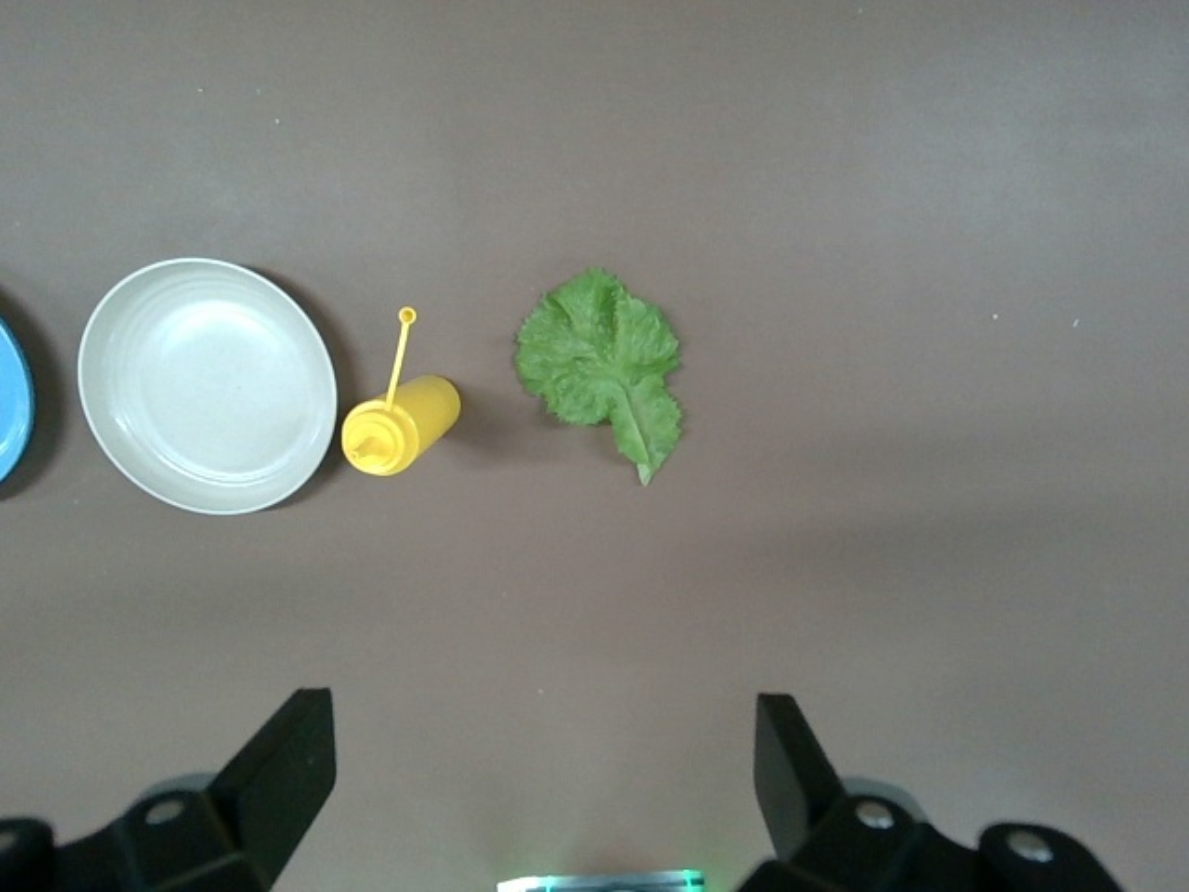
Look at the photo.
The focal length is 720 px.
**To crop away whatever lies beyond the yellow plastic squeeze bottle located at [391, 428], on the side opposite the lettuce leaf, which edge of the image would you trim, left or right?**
Left

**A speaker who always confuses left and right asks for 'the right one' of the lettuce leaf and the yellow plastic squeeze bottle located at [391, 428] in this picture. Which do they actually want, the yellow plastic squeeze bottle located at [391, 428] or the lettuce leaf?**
The yellow plastic squeeze bottle

